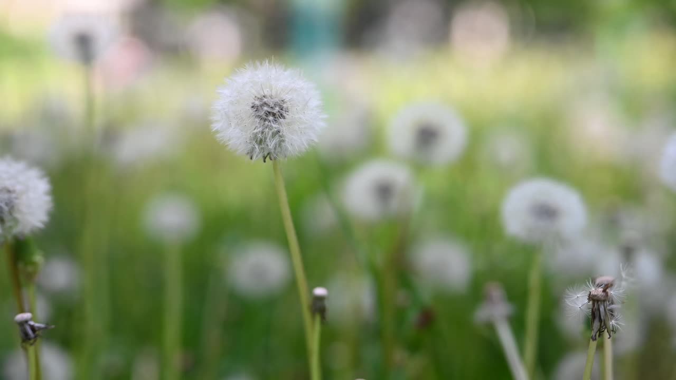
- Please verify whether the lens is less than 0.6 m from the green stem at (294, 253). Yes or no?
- yes
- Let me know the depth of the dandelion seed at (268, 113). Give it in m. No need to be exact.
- Roughly 0.39 m.
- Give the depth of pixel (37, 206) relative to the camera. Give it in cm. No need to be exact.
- The camera is 41 cm from pixel (37, 206).
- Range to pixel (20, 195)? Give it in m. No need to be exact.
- Looks like 0.41 m.
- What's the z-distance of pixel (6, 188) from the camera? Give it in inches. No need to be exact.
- That's 16 in.
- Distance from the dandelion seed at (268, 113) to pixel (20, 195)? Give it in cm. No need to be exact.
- Estimated: 11 cm.
